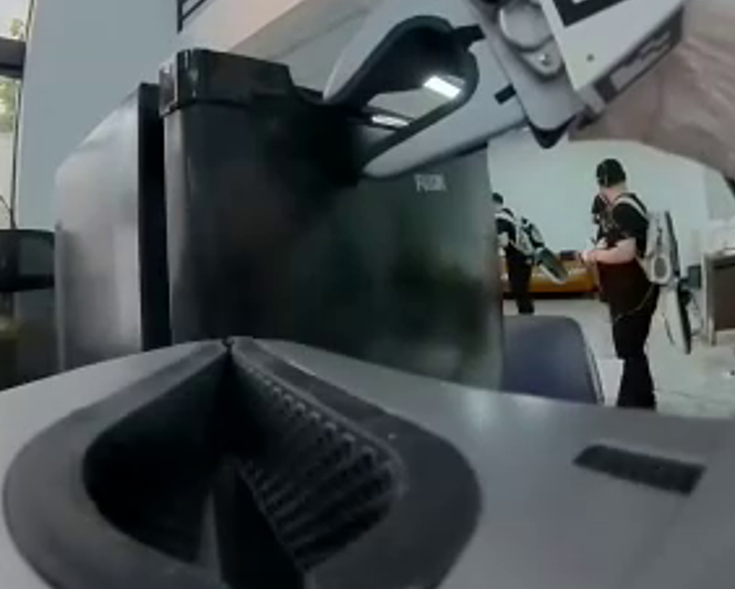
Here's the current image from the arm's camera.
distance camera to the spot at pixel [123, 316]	22.2 cm.
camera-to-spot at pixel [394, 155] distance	22.8 cm.
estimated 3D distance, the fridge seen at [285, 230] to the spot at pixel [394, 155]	8.0 cm.
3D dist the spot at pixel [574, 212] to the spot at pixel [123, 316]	502.3 cm.
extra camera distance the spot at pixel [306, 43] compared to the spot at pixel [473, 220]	233.0 cm.
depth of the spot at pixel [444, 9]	19.6 cm.
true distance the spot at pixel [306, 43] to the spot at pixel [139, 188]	321.6 cm.
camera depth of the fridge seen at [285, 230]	20.6 cm.
